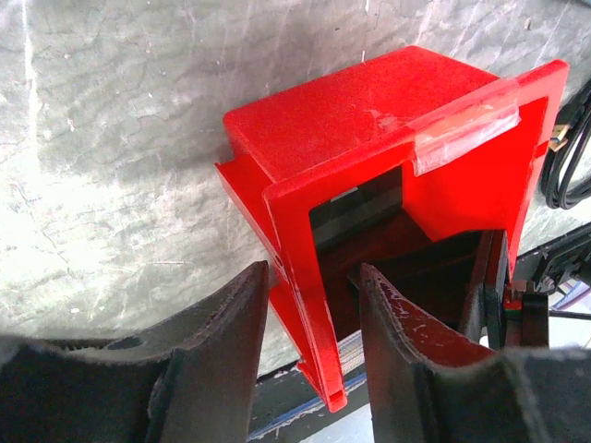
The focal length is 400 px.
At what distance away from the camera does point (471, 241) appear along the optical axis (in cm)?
18.5

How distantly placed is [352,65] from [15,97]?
0.130 metres

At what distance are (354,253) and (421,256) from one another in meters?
0.049

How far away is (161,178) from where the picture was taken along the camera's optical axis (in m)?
0.175

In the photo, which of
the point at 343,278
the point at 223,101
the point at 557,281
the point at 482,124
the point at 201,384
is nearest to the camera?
the point at 201,384

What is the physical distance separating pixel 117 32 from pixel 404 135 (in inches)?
4.04

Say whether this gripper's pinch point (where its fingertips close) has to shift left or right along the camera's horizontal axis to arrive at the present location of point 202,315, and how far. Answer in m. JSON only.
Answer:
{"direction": "left", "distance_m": 0.028}

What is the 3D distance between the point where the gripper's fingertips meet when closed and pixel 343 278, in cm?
8.7

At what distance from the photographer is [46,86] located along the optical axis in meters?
0.139

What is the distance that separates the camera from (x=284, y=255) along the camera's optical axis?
123mm

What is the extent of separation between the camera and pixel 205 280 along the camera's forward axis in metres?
0.217

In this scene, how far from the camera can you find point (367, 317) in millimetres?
109

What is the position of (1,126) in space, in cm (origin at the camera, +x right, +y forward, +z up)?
(-9.7, 14.0, 3.1)

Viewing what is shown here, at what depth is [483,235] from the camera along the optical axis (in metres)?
0.177

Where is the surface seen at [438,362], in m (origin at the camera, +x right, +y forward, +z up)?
(0.023, 0.062, -0.023)

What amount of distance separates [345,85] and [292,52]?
0.027 metres

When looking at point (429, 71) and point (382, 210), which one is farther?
point (382, 210)

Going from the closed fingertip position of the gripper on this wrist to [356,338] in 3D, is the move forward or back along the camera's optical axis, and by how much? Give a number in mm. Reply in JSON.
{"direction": "forward", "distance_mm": 65}

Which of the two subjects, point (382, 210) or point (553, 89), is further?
point (382, 210)

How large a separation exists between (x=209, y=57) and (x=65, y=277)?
0.368ft

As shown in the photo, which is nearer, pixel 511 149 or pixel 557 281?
pixel 511 149

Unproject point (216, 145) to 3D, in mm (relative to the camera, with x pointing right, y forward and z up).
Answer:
(-34, 178, 33)

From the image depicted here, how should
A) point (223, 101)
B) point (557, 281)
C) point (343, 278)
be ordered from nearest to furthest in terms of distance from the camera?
1. point (223, 101)
2. point (343, 278)
3. point (557, 281)

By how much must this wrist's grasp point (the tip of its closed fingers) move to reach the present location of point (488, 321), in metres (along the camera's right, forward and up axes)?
(0.070, 0.002, -0.021)

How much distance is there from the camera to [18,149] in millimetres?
146

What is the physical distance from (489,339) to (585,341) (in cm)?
84.7

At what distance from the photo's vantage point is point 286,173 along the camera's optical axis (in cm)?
12.8
